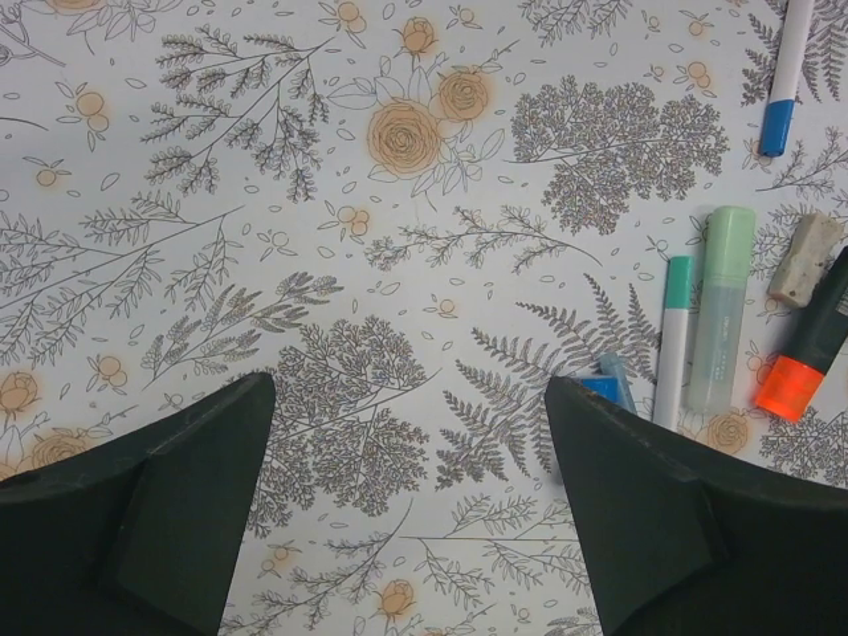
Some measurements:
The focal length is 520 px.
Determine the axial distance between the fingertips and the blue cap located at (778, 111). 8.1 in
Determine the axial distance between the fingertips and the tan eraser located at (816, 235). 5.9 in
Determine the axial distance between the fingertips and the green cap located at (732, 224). 5.7 in
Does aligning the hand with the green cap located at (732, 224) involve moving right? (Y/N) Y
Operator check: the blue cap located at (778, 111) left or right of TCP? right
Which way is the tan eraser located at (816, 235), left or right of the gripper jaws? right
